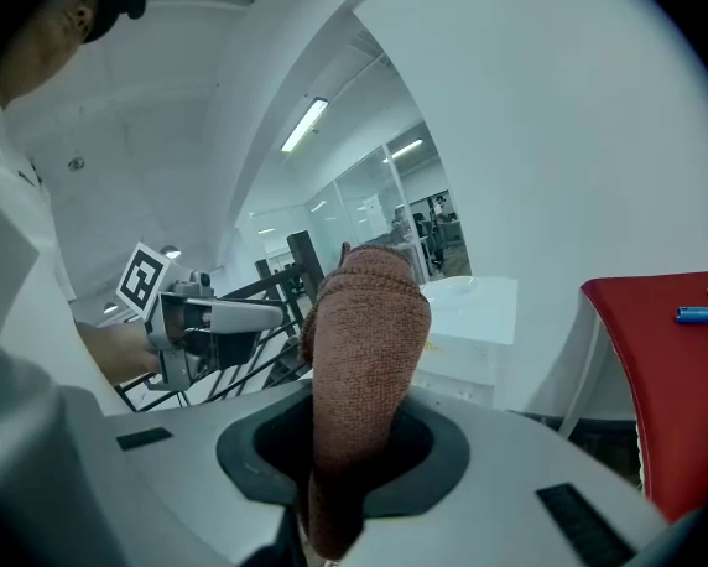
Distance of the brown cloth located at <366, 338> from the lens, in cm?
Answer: 6.9 centimetres
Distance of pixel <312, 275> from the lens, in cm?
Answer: 154.4 centimetres
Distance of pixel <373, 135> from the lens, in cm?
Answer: 251.4 centimetres
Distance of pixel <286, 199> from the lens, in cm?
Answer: 396.3 centimetres
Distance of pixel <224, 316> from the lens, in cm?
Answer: 17.3 centimetres
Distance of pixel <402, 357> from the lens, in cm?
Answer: 7.2 centimetres
